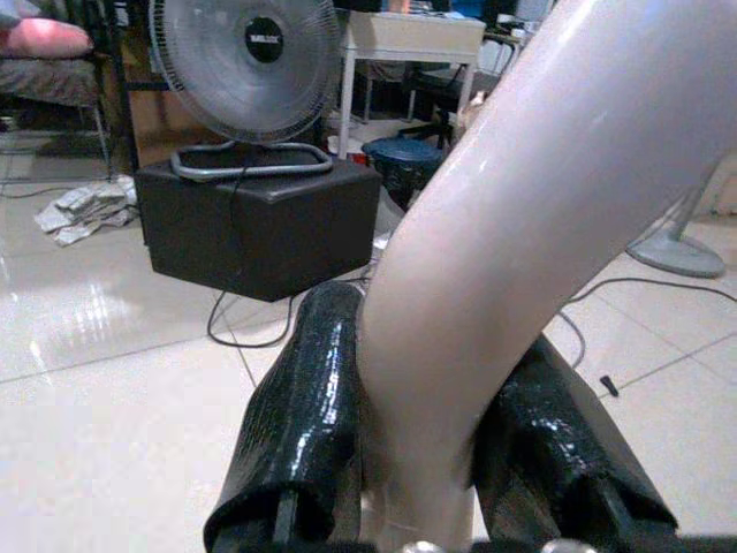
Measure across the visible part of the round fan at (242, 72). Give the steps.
Physical span: about 37.1 cm
Endpoints: (164, 72), (336, 72)
Apparent span = 336 - 164 = 172 px
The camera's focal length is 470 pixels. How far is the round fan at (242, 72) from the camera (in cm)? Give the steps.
Distance from the camera = focal length * physical span / apparent span = 470 * 37.1 / 172 = 101.4 cm
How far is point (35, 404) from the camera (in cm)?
82.7
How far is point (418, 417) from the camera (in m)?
0.063
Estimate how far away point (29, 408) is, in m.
0.819
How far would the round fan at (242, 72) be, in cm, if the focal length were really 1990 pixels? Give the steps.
Distance from the camera = focal length * physical span / apparent span = 1990 * 37.1 / 172 = 429.2 cm
